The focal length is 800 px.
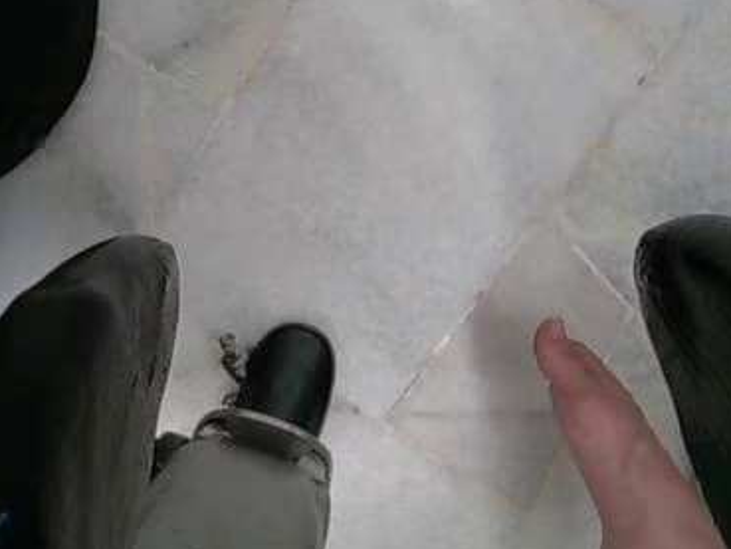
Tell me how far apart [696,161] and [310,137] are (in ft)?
1.039

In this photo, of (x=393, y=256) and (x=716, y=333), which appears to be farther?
(x=393, y=256)

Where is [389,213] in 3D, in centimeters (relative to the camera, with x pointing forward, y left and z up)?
(65.0, -1.8, 5.1)

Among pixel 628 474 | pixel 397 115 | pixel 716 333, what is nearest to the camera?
pixel 716 333

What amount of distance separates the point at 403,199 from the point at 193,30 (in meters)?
0.219

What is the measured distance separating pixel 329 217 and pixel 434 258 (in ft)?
0.299

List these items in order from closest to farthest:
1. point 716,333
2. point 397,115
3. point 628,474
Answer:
1. point 716,333
2. point 628,474
3. point 397,115

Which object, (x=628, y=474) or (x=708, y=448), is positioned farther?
(x=628, y=474)

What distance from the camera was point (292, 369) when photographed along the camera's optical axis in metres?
0.627

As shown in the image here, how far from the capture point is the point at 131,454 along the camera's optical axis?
0.079 metres

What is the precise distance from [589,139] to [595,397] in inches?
8.91

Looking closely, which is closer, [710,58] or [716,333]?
[716,333]

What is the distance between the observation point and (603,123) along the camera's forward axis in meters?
0.663

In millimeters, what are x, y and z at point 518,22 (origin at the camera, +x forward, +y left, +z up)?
(652, -123, 205)

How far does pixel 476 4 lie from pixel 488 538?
0.430 metres

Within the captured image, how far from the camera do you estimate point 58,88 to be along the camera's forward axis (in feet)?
1.865

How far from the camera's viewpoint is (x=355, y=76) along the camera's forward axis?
2.115 feet

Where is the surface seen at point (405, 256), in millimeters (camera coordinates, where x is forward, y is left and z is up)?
(652, -31, 15)

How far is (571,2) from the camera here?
654 millimetres

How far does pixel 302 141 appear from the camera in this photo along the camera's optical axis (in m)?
0.645

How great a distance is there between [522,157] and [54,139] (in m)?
0.382

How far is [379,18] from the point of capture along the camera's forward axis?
643 millimetres

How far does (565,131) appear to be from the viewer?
66.0 cm
